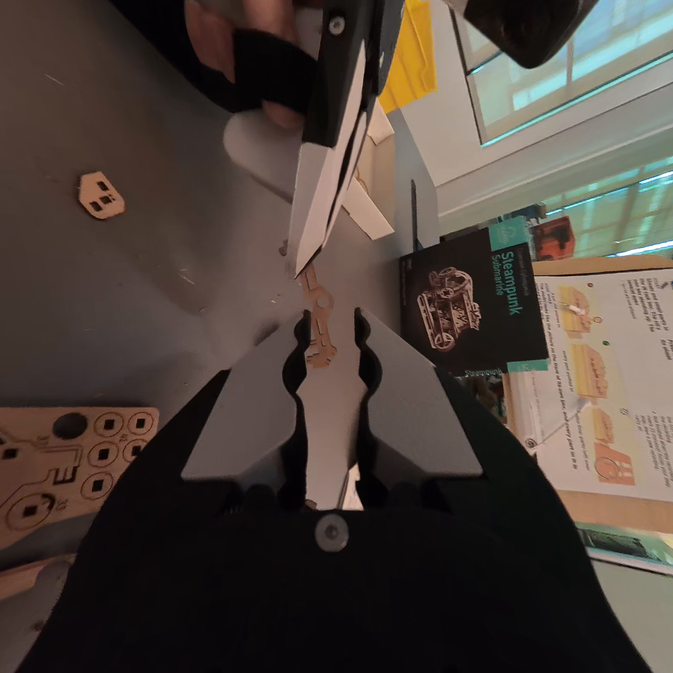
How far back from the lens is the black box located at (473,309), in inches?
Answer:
14.3 inches
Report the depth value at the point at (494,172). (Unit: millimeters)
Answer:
2977 millimeters
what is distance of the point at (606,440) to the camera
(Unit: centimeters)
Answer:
33.2 centimeters
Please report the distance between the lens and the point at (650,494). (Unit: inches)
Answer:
12.0 inches
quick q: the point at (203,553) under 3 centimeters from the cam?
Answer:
nope
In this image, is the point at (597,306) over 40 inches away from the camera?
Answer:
nope
